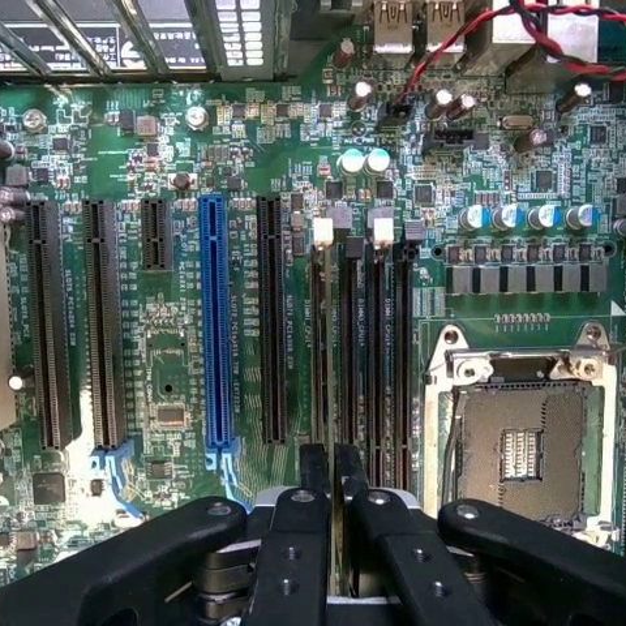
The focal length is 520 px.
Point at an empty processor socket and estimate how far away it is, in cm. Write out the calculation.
Location: (521, 436)
Opposite edges: (460, 447), (582, 452)
Apparent size = sqrt((582 - 460)**2 + (452 - 447)**2) = 122 px
Actual size ~ 5.0 cm
Distance from the camera = focal length * actual size / apparent size = 520 * 5.0 / 122 = 21.3 cm
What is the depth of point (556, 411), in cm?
19.9
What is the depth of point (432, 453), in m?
0.198
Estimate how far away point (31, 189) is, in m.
0.187
